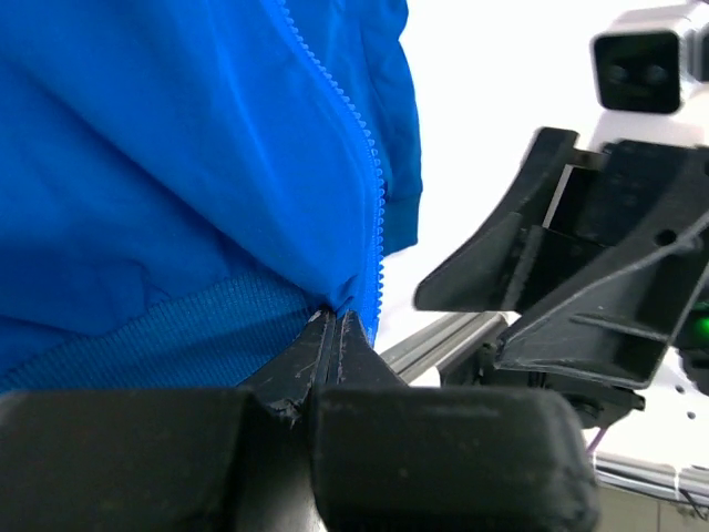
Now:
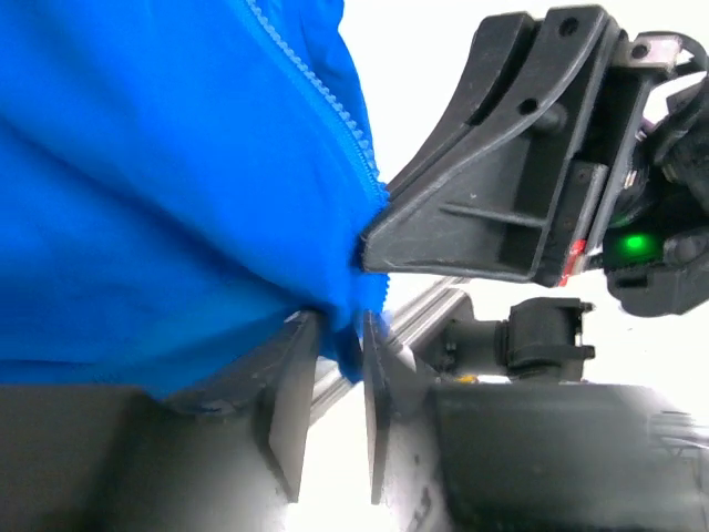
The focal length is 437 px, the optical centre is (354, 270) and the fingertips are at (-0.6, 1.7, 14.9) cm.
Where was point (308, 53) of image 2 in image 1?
[365, 62]
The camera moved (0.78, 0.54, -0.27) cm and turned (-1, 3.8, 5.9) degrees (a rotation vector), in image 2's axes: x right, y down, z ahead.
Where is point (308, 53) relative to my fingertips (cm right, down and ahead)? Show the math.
In image 1: (365, 62)
Lens distortion: small
Without the rotation = (365, 62) rotated by (1, -3.8, -5.9) degrees = (314, 54)
Disparity in x = 314 - 308 = 6 px, too small to triangulate
Depth by eye ~ 31.5 cm
Right of the camera = (x - centre x) * depth / focal length = (308 - 354) * 31.5 / 437 = -3.3 cm
Down from the camera = (y - centre y) * depth / focal length = (53 - 270) * 31.5 / 437 = -15.6 cm
From the fingertips = (right, down, depth) - fingertips = (-3.3, -15.6, 31.5) - (-0.6, 1.7, 14.9) = (-2.7, -17.3, 16.6) cm
Between the fingers? no
